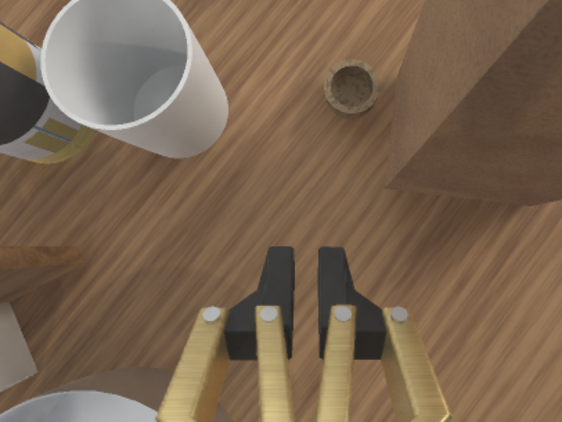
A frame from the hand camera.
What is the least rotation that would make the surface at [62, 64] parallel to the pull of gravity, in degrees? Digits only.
2

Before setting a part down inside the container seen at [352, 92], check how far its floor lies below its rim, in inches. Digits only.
0.5

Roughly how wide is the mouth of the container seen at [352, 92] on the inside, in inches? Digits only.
1.0

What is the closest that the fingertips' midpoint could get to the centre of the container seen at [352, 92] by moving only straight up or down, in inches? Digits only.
4.0

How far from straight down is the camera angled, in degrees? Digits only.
9

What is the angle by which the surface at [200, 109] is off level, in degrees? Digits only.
87

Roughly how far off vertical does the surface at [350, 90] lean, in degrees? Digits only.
90

